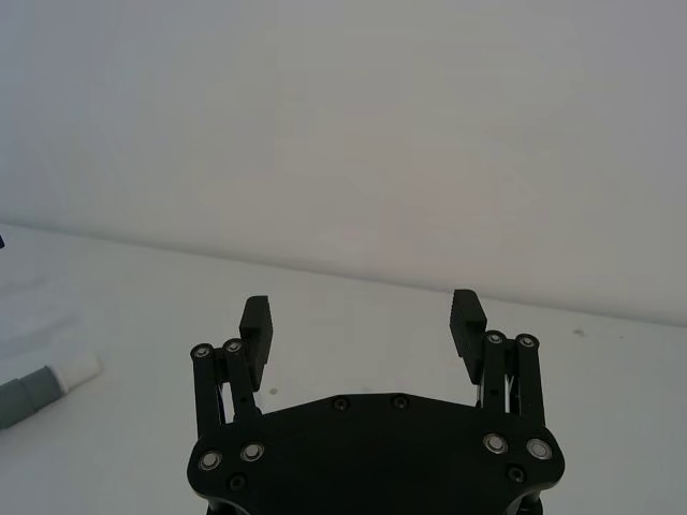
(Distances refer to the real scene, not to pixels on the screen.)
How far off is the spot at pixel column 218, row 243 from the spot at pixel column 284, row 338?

Roughly 0.206 meters

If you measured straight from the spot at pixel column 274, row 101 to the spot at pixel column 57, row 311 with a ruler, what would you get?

Roughly 0.312 meters

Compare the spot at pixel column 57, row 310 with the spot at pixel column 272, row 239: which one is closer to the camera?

The spot at pixel column 57, row 310

